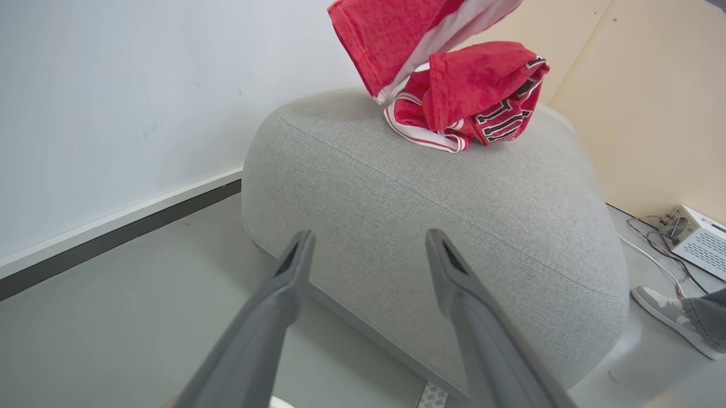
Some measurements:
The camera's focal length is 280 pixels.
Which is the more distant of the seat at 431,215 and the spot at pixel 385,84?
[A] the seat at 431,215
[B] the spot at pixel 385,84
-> B
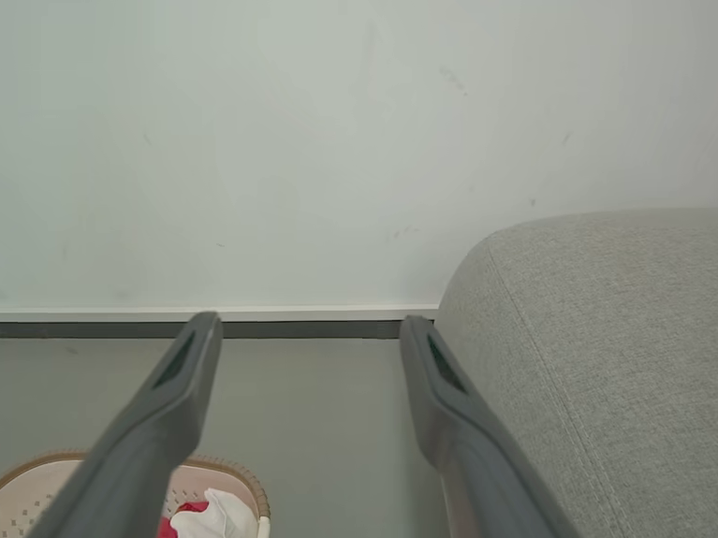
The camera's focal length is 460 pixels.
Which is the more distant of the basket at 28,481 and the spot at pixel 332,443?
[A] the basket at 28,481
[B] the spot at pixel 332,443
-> B
